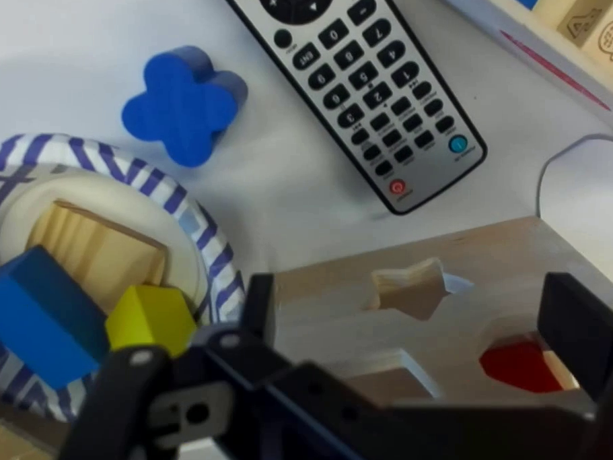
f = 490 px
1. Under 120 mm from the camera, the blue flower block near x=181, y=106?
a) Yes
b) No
b) No
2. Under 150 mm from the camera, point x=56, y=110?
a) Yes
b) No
b) No
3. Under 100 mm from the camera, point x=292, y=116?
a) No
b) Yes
a) No
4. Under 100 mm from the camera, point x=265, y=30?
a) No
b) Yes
a) No
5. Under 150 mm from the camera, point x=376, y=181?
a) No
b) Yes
a) No
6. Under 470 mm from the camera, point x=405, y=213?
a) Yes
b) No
a) Yes
